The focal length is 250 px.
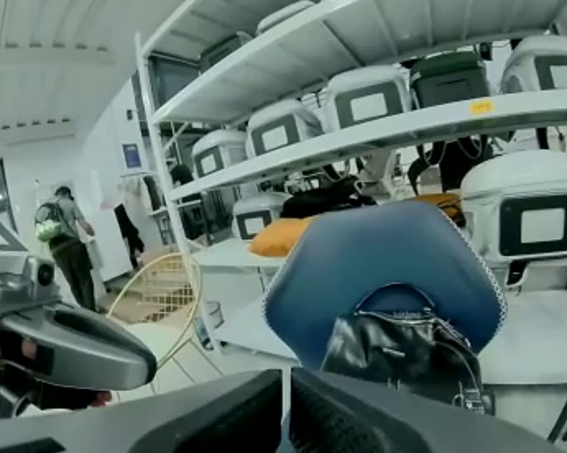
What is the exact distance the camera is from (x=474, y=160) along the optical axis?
43.14 inches

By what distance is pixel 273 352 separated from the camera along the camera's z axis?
1.241 meters

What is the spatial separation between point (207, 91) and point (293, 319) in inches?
42.37

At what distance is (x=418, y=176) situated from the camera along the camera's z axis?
144.0 cm

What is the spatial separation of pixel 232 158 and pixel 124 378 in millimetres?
1223

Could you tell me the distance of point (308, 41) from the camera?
0.860 meters

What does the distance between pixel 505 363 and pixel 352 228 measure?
83.4 cm

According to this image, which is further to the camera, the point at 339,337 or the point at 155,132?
the point at 155,132

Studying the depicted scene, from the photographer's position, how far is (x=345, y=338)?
405 millimetres

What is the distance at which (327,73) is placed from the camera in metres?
1.204

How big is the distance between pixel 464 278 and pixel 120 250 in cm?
453.4

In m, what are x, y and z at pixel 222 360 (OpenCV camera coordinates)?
(-0.374, 0.811, 1.360)

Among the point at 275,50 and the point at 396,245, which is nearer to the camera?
the point at 396,245

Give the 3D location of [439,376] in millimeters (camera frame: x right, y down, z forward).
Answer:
(243, 229, 305)

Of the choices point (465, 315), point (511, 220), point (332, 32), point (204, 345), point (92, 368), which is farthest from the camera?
point (204, 345)

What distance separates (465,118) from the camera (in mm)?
545

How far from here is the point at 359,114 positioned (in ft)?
2.873

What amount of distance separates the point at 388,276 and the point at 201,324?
4.609 feet

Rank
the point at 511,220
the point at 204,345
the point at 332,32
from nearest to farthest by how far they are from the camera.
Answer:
the point at 511,220 → the point at 332,32 → the point at 204,345

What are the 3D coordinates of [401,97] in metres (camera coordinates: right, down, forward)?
(0.426, -0.476, 0.811)

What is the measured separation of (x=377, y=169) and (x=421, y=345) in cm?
237.1

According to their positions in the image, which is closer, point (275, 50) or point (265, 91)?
point (275, 50)

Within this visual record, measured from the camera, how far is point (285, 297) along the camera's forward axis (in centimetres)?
51.7
